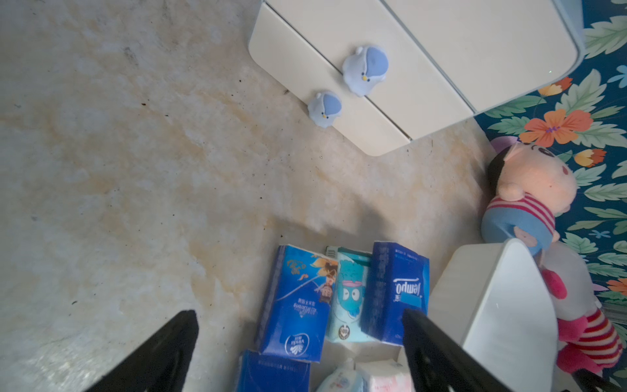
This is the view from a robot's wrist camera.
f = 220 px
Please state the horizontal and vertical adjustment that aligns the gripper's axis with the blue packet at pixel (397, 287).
right: 7.5 cm and down: 5.3 cm

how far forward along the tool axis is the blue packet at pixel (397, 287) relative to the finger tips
6.5 cm

